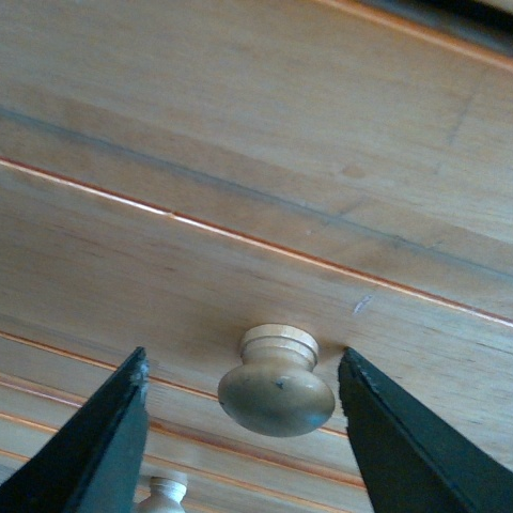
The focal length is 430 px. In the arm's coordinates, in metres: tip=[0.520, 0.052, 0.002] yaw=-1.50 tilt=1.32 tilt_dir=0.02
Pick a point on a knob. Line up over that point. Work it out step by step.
Knob: at (277, 390)
Going straight down, the gripper lands at: (236, 357)
Offset right in the image: about 0.005 m
Offset up in the image: about -0.013 m
Image right, in the arm's axes = (cos(yaw), sin(yaw)) = (cos(-1.50), sin(-1.50)) = (0.071, -0.997)
Image up, in the arm's axes = (-sin(yaw), cos(yaw)) = (0.997, 0.071)
Move = offset right * image right + offset up * image up = 0.005 * (0.071, -0.997) + (-0.013) * (0.997, 0.071) = (-0.013, -0.006) m
Target = tip + move = (0.520, 0.052) + (-0.013, -0.006) = (0.507, 0.046) m
Distance to move = sqrt((-0.013)^2 + (-0.006)^2) = 0.014 m
Lined up before moving (within 0.02 m)? 0.014 < 0.02, so yes
